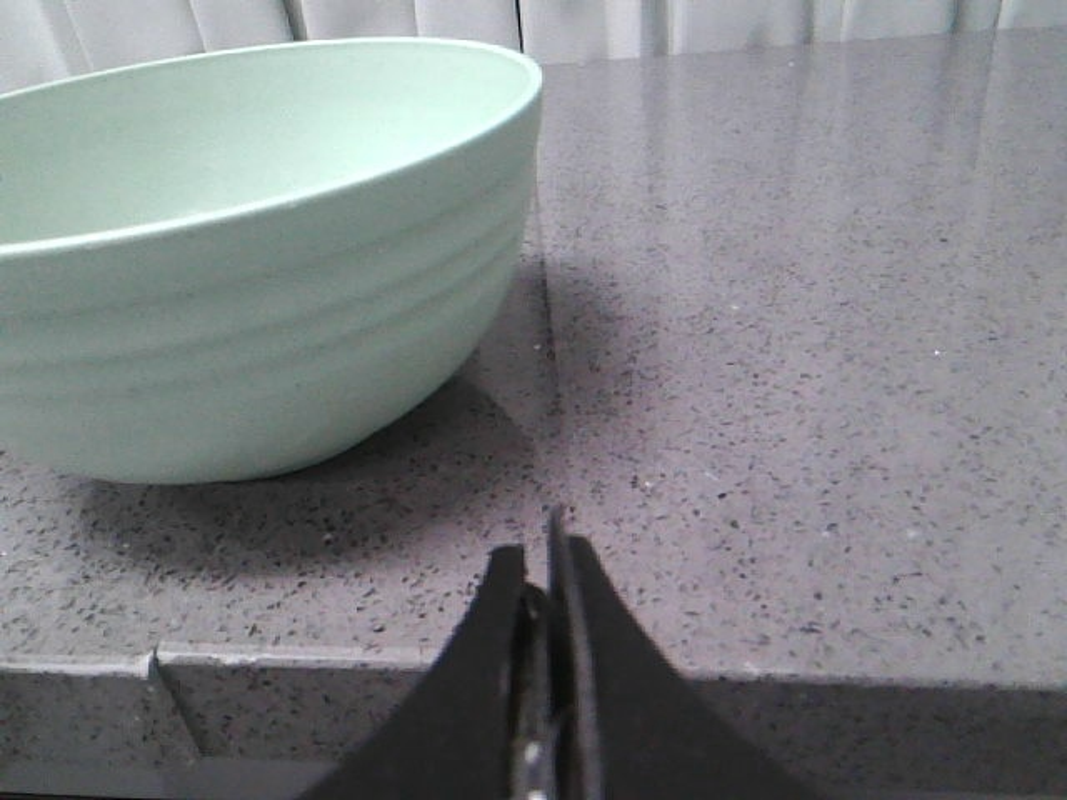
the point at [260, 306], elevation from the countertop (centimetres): 7.7
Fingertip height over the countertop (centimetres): 5.7
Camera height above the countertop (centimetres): 14.5
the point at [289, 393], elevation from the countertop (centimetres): 5.2
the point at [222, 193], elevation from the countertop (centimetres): 5.0
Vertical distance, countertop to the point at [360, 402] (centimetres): 4.0
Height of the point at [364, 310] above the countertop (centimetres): 6.8
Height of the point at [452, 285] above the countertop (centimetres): 6.4
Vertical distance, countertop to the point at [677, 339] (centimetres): 0.0
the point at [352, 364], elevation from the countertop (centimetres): 5.4
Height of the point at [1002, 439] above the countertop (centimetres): 0.0
